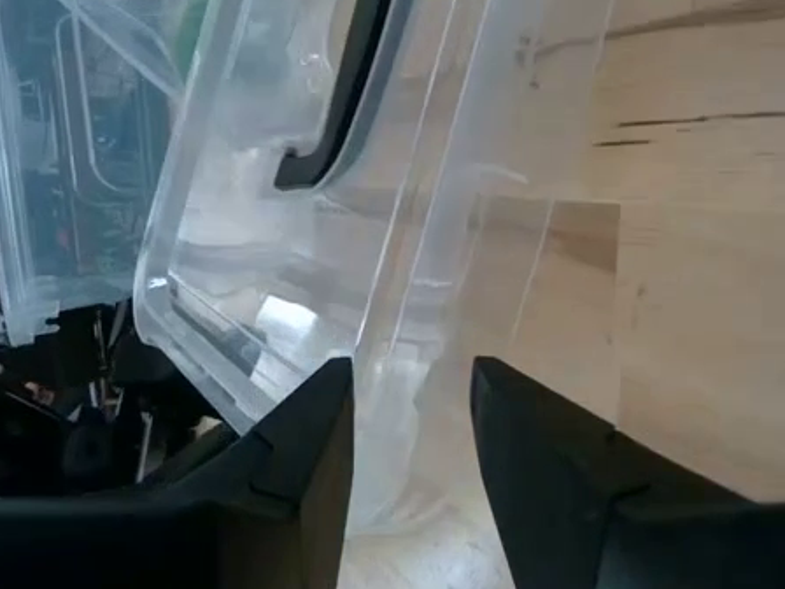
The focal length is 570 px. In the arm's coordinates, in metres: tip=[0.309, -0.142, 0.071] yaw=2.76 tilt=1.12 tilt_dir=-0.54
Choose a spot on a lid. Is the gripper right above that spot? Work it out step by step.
Lid: pixel (346, 186)
Where the gripper would land: (672, 327)
Gap right in the image ≈ -0.157 m
Gap up in the image ≈ 0.028 m
Image right, in the arm's axes = (cos(yaw), sin(yaw)) = (cos(2.76), sin(2.76)) = (-0.928, 0.372)
Image up, in the arm's axes = (-sin(yaw), cos(yaw)) = (-0.372, -0.928)
Move = gap right × image right + gap up × image up = -0.157 × (-0.928, 0.372) + 0.028 × (-0.372, -0.928) = (0.135, -0.084) m
Target = tip + move = (0.309, -0.142) + (0.135, -0.084) = (0.444, -0.226) m
Length of the move = √(0.135² + (-0.084)²) = 0.159 m
Lined up (within 0.02 m)? 0.159 ≥ 0.02, so no
